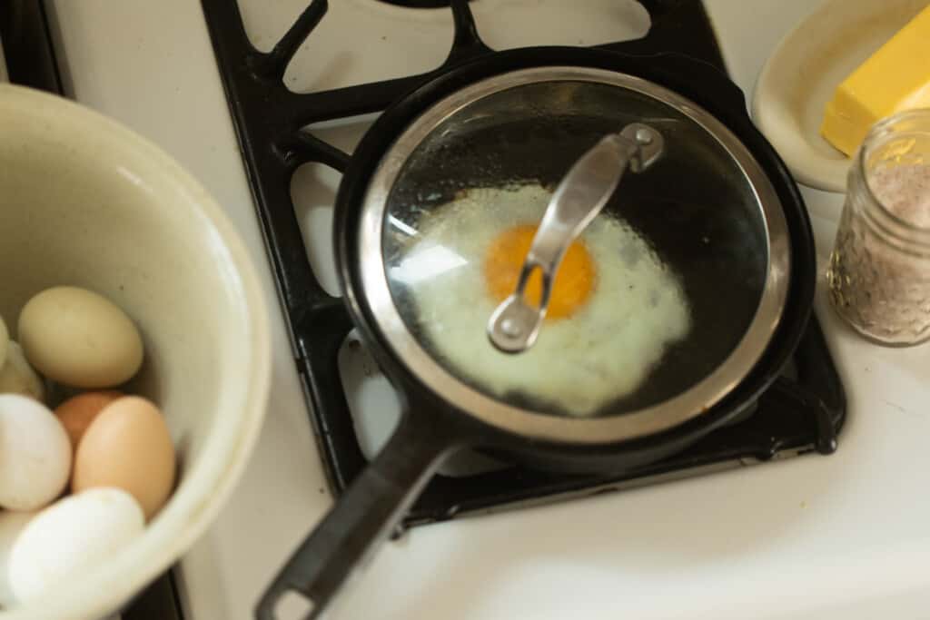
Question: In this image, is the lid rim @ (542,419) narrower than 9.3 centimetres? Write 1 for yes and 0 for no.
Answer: 0

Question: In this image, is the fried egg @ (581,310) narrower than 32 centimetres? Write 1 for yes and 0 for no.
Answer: 1

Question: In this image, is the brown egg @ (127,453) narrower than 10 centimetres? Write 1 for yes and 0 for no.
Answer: 1

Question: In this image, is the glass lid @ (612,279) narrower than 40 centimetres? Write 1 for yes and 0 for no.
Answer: 1

